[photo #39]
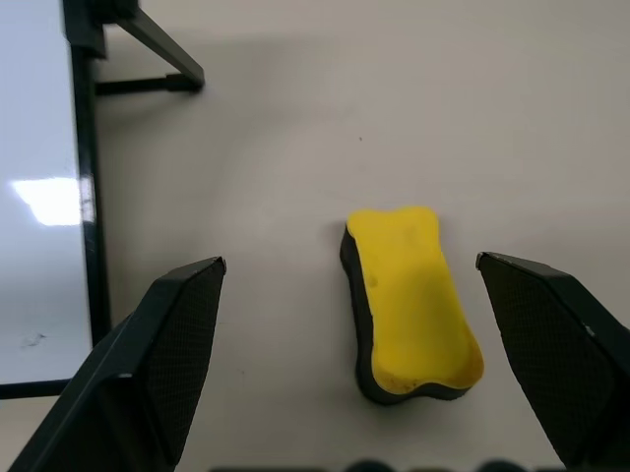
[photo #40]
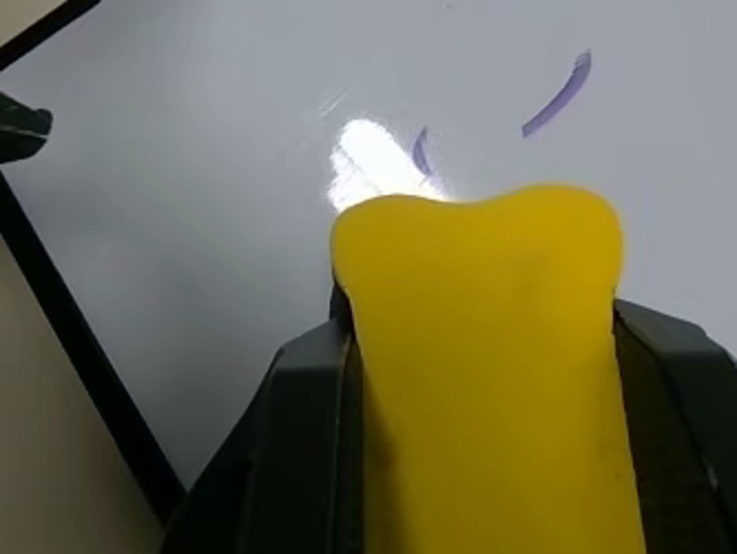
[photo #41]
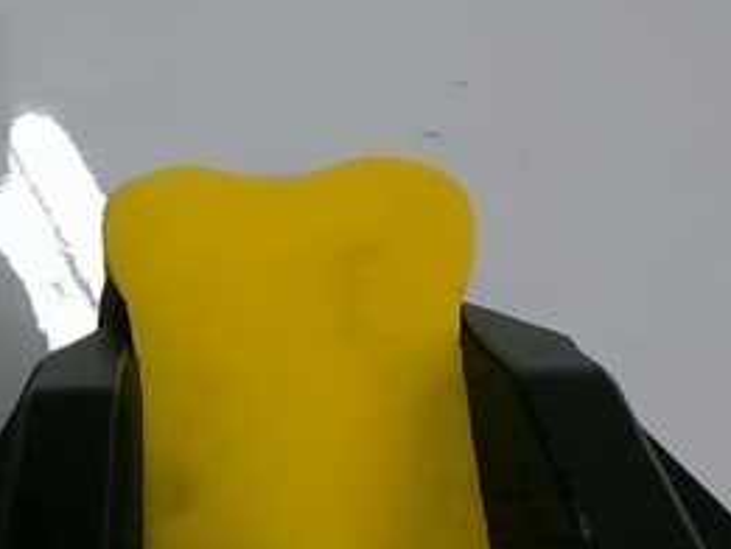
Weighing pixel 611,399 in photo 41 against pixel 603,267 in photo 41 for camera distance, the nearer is pixel 611,399 in photo 41.
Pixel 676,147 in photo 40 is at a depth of 4.8 inches.
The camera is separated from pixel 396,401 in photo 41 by 3.6 inches.
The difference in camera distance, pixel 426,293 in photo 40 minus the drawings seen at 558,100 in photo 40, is -1.2 inches.
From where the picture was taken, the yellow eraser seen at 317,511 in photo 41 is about 3.3 inches away.
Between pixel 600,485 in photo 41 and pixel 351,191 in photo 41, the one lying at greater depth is pixel 351,191 in photo 41.
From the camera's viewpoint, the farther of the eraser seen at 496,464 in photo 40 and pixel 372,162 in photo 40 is pixel 372,162 in photo 40.
